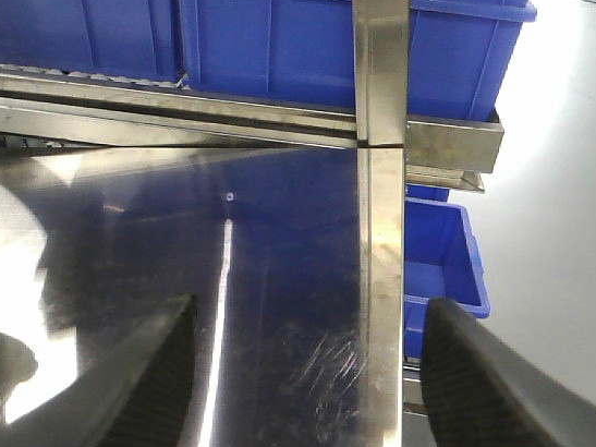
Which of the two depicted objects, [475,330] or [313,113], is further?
[313,113]

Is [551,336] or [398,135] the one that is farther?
[551,336]

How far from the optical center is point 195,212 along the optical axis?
610 millimetres

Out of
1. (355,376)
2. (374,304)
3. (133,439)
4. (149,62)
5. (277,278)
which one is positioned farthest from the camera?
(149,62)

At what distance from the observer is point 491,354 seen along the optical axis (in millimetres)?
93

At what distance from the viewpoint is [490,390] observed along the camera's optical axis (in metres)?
0.085

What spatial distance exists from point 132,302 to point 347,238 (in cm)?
21.4

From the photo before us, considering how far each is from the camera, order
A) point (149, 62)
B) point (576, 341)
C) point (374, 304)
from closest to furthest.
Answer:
point (374, 304) → point (149, 62) → point (576, 341)

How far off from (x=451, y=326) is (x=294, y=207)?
1.644 ft

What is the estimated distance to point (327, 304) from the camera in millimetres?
473

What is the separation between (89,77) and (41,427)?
85.5 cm

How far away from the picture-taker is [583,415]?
0.075 meters

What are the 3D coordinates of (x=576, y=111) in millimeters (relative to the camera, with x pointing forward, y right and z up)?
(2401, 1248, 501)

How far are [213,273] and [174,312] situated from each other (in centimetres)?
41.2

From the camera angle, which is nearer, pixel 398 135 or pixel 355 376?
pixel 355 376

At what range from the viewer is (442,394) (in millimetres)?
107

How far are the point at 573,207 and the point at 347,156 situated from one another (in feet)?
4.812

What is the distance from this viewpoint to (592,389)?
1.295 meters

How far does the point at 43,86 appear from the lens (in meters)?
0.776

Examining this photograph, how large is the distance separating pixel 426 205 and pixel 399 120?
0.661m

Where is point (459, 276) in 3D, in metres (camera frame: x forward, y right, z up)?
(1.238, 0.369, -0.121)

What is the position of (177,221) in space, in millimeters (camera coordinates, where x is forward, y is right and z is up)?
(596, -133, 2)

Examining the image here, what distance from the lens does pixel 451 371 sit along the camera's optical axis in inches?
4.02
